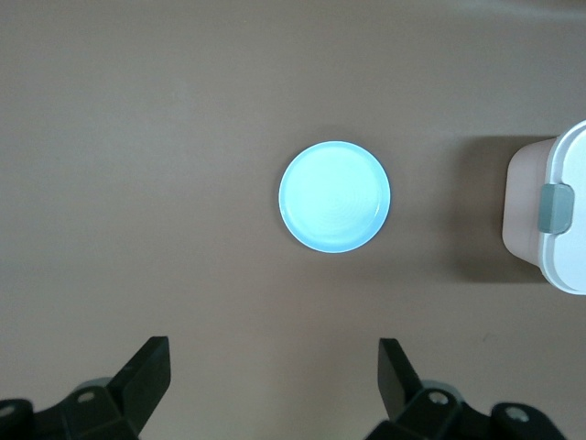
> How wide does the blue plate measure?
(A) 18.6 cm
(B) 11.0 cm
(A)
